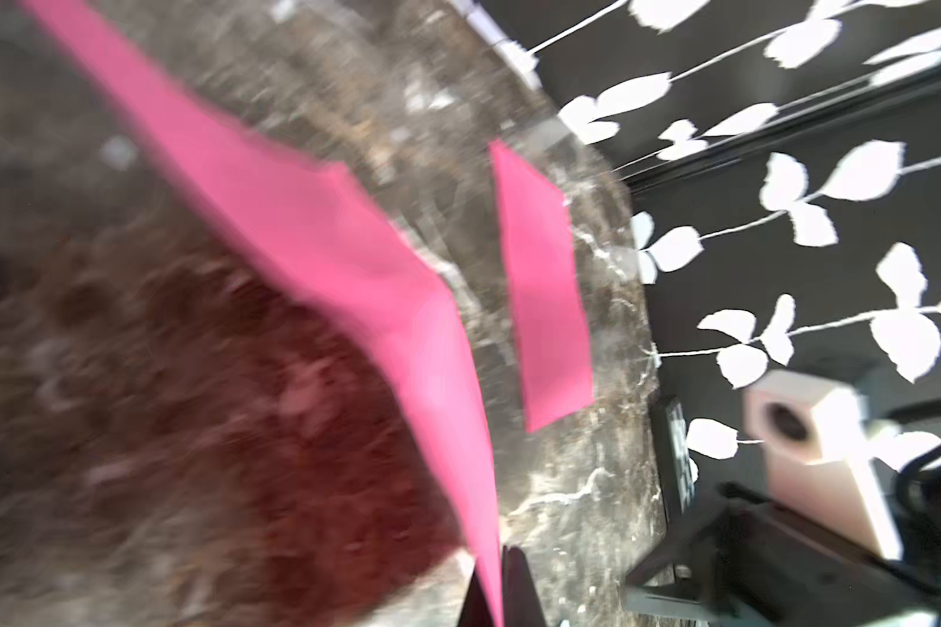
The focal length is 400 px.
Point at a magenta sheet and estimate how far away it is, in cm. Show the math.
Pixel: (536, 241)
Opposite edges: (527, 162), (562, 416)
Span in the image = √((562 − 527)² + (416 − 162)²) = 256 px
Real span ≈ 21.2 cm
Depth = focal length × real span / span in the image = 400 × 21.2 / 256 = 33.1 cm
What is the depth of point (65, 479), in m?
0.093
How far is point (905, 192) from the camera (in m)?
0.626
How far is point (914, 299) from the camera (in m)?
0.628
